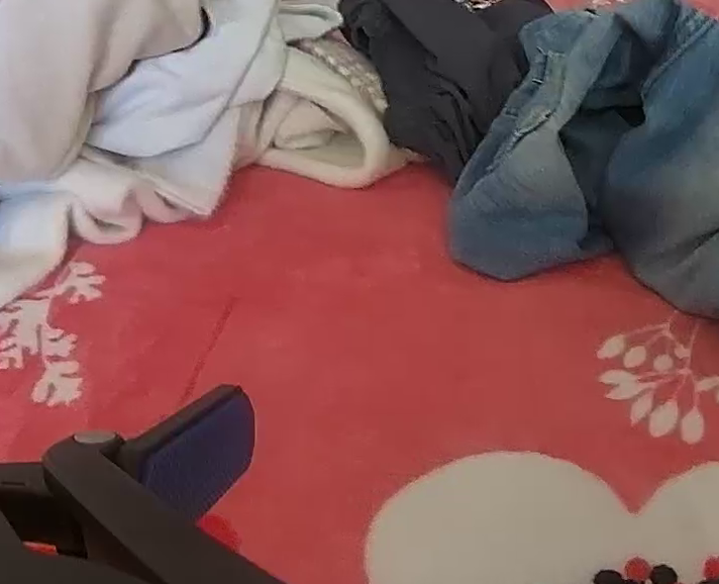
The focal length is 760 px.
The z-distance from the camera to pixel (176, 578) is 0.072 m.
The estimated depth of pixel (403, 76) from the camera is 0.543 m.
The straight-line distance between pixel (293, 229) and pixel (403, 76) is 0.150 m.
The camera is separated from pixel (293, 229) by 0.486 m.
Pixel (176, 578) lies at a distance from pixel (616, 560) of about 0.245 m.
Out of pixel (616, 560) and pixel (413, 121), the one further from the camera is pixel (413, 121).
The direct distance between pixel (0, 269) and pixel (520, 583) works out to 0.352 m.
Pixel (0, 269) lies at roughly 0.439 m from the camera.
